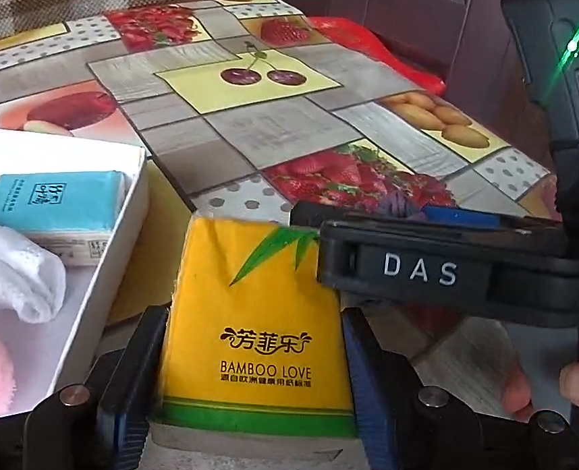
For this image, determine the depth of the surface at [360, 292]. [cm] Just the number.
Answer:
12
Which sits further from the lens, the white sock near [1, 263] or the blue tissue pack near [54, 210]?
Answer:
blue tissue pack
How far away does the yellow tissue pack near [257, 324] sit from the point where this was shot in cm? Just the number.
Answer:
11
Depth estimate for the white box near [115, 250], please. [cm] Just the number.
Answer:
16
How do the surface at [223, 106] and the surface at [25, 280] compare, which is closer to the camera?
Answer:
surface at [25, 280]
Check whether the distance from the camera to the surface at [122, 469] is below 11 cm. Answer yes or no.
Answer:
Yes.
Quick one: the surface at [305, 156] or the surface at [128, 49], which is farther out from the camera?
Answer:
surface at [128, 49]
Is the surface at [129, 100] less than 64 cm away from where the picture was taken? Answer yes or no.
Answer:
Yes.
